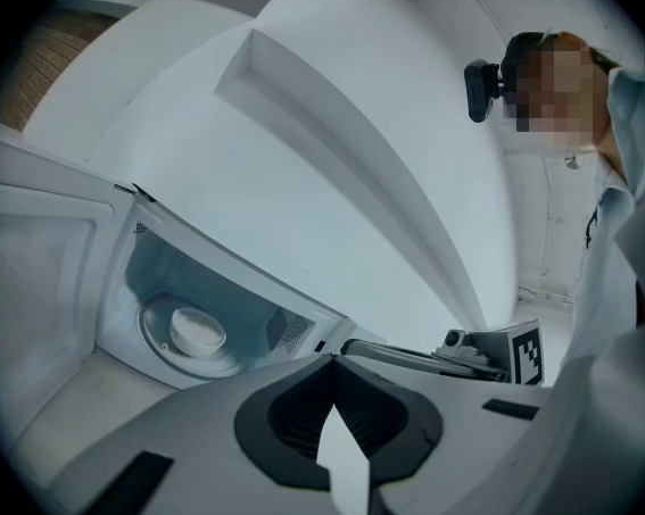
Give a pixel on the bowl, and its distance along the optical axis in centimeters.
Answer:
(197, 330), 24.7 centimeters

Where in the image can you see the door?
(36,281)

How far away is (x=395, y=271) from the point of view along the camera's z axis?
708 millimetres

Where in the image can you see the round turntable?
[160, 337]

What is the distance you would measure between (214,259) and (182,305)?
261 millimetres

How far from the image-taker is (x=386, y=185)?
60.8cm

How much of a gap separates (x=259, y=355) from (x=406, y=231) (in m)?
0.714

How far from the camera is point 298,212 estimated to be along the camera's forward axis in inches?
20.08

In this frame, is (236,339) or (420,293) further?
(420,293)

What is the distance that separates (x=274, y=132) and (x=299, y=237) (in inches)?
12.88

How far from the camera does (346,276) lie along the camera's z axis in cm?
61.3

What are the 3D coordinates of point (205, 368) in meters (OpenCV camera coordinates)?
(-0.194, 0.177, 0.219)

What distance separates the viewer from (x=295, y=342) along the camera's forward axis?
0.272 meters

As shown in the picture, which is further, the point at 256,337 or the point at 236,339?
the point at 256,337

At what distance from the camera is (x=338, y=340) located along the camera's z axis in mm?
256

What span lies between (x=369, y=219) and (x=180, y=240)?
57.4 cm

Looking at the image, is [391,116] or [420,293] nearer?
[391,116]

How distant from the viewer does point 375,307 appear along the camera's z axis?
0.697 meters

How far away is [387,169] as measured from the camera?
20.80 inches

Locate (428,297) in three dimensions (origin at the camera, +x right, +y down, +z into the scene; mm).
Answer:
(600, 224, 855)
